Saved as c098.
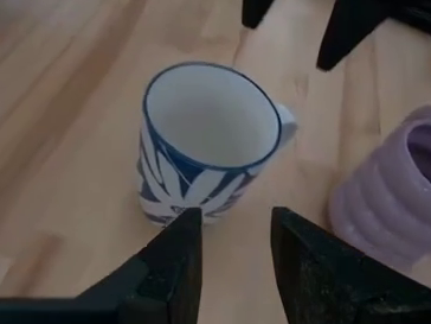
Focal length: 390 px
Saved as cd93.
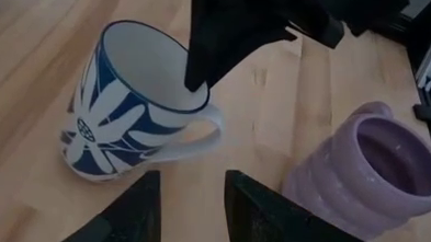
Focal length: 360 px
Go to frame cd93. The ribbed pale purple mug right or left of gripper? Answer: right
